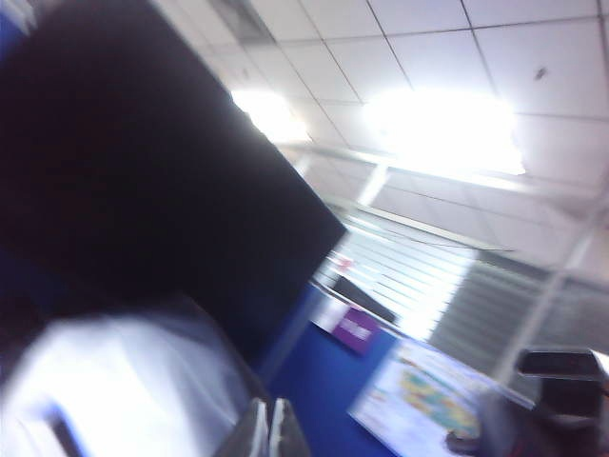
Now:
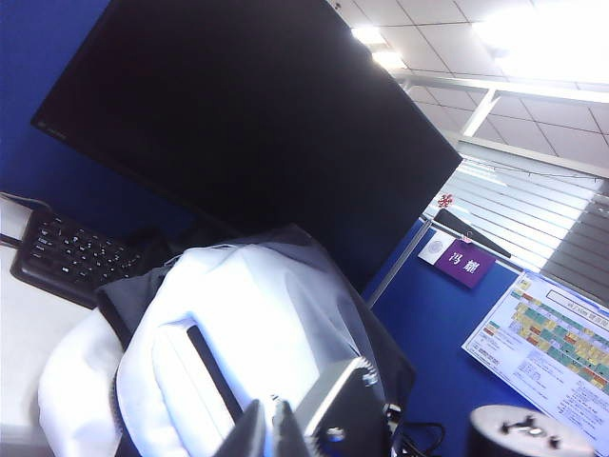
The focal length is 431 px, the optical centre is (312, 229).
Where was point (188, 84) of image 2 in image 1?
[74, 152]
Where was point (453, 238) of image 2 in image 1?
[346, 306]
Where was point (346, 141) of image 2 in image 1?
[241, 213]
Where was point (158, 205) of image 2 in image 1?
[31, 274]
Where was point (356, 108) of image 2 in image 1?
[251, 182]
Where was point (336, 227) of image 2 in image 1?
[230, 296]
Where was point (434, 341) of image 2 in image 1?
[328, 411]
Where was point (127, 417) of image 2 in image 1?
out of view
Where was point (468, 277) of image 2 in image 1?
[360, 344]
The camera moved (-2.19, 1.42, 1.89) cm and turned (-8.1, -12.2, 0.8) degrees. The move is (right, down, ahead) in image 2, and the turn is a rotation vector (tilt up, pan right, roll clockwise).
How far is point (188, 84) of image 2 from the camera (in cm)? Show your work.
Match in image 1: (74, 152)
Lens distortion: small
Corrected for the turn = (74, 152) rotated by (8.1, 12.2, -0.8) degrees = (176, 99)
Shift in y = 99 - 84 = 15 px
Pixels from centre = 99 - 229 = -130 px
Depth = (focal length × move down - pixels from centre × move ahead) / shift = (431 × 1.42 - (-130) × 1.89) / 15 = (612.02 - (-245.7)) / 15 = 857.72 / 15 = 57.2 cm
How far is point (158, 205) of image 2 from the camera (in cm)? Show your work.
Match in image 1: (31, 274)
Lens distortion: small
Corrected for the turn = (31, 274) rotated by (8.1, 12.2, -0.8) degrees = (149, 214)
Shift in x = 149 - 158 = -9 px, too small to triangulate
Depth by eye ≈ 72.8 cm
